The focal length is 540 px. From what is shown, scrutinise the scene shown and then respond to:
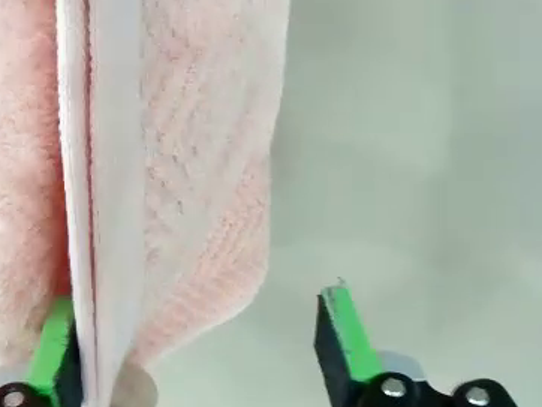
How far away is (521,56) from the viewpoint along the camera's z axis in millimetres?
461

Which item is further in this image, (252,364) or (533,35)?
(252,364)

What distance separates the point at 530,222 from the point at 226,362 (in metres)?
0.375

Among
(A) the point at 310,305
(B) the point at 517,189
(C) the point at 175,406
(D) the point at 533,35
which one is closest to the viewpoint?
(D) the point at 533,35

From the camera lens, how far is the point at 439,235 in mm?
528

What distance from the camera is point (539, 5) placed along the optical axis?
1.453ft

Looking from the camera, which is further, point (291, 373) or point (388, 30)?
point (291, 373)

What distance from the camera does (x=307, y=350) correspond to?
0.598 metres

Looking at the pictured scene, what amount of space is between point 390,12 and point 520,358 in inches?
15.19

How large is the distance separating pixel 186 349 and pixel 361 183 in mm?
293

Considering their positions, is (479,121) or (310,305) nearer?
(479,121)

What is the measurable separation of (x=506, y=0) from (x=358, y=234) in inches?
10.68

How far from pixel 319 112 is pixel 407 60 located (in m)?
0.100

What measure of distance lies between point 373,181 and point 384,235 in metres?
0.056

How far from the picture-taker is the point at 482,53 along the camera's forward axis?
470 mm

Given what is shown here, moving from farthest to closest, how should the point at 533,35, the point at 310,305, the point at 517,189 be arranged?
the point at 310,305, the point at 517,189, the point at 533,35

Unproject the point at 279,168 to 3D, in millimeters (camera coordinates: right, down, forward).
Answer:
(9, -35, 550)

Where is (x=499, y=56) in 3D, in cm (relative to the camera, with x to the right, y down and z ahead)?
(21.7, -13.3, 46.7)

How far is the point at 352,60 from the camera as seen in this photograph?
19.77 inches

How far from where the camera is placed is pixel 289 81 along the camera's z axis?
0.523m

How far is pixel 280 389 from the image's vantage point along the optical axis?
0.621 metres

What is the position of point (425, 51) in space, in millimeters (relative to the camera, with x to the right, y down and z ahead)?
(148, -139, 483)

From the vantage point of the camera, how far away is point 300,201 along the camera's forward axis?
0.554m
